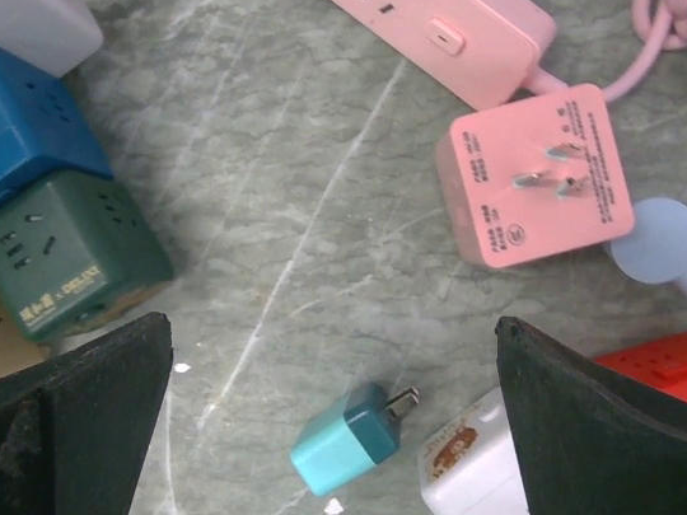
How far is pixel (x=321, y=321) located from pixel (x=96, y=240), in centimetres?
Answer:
approximately 11.1cm
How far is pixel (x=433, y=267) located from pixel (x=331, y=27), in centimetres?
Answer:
approximately 13.0cm
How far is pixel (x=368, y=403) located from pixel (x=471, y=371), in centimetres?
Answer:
approximately 6.0cm
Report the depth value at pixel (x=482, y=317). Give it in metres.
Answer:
approximately 0.272m
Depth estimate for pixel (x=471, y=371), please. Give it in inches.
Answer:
approximately 10.8in
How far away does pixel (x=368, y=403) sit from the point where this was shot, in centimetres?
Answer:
approximately 24.7cm
